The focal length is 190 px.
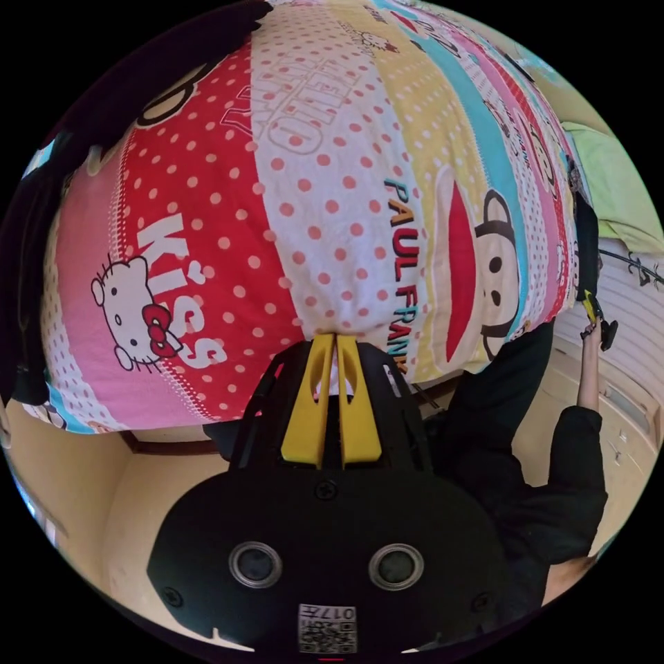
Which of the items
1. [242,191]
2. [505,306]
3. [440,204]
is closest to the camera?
[242,191]

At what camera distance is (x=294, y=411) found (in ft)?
0.249

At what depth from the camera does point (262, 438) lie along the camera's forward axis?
2.53 inches

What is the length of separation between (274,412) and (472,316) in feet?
0.603

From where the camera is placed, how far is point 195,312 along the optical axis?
100 mm

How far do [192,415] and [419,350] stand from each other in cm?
21.6

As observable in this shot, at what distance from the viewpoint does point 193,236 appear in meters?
0.084

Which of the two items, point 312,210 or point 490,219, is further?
point 490,219

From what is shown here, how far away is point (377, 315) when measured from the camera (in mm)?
137

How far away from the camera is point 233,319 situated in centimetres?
10.9

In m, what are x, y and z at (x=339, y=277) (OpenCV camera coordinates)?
(0.003, -0.038, 0.117)

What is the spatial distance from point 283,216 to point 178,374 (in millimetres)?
129

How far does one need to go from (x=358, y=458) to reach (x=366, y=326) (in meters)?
0.095

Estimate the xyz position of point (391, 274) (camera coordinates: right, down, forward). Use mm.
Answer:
(39, -44, 124)

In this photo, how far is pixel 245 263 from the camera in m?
0.099

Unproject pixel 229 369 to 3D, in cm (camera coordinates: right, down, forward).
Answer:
(-7.4, 2.1, 12.5)

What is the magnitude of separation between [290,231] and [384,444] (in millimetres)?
115

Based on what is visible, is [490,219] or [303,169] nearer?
[303,169]

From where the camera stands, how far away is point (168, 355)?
10.4cm

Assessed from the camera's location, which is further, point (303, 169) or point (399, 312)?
point (399, 312)

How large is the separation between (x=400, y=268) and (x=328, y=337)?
0.224ft

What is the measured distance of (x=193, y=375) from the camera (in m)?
0.118

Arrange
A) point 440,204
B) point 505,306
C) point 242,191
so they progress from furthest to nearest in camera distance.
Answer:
point 505,306 > point 440,204 > point 242,191
